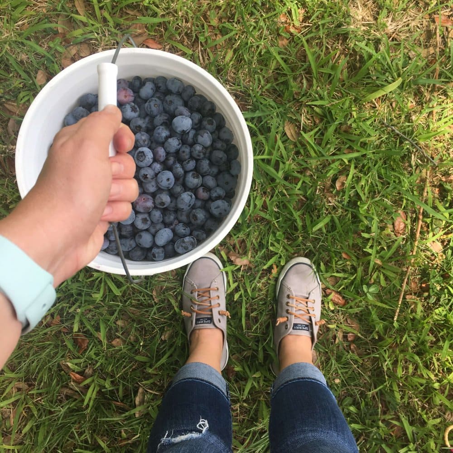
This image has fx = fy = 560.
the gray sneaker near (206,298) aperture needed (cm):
9.0
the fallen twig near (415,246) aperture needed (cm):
0.7
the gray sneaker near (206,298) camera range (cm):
118.4
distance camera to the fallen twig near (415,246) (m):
1.225
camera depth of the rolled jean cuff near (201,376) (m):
1.066
